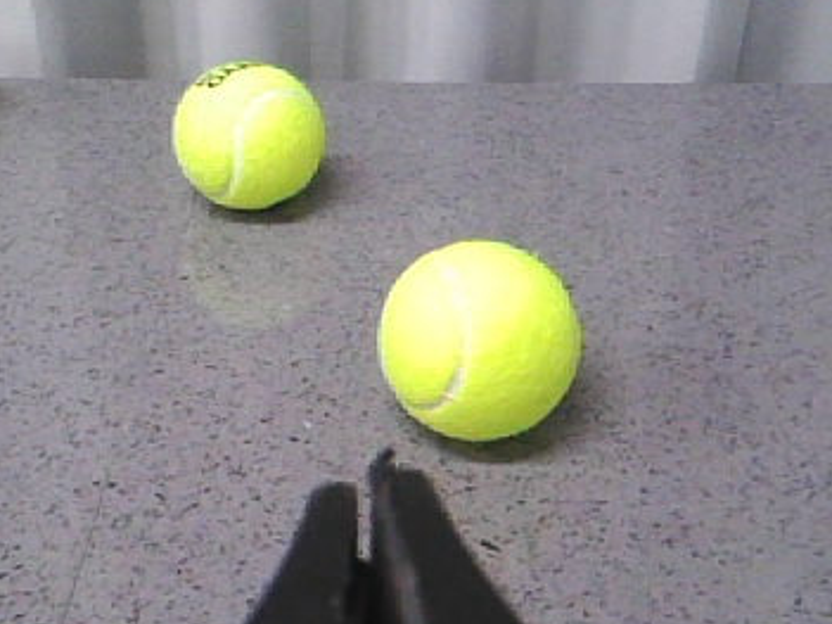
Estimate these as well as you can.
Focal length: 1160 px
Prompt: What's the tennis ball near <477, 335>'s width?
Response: 0.066 meters

